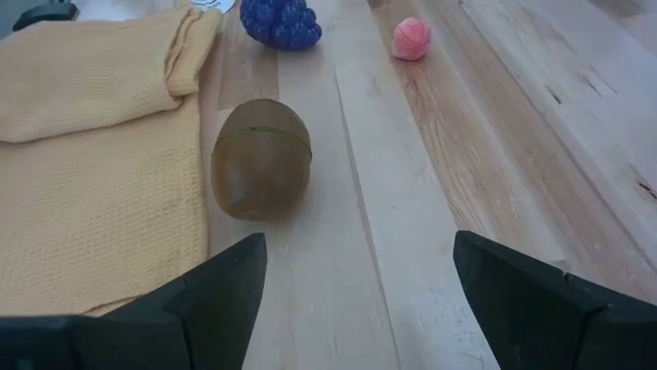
> Locate the brown kiwi relative to the gripper fingertips. Express the answer as x, y, z in centimetres on the camera axes x right, y down, z forward.
(-4.3, -3.3, 4.6)
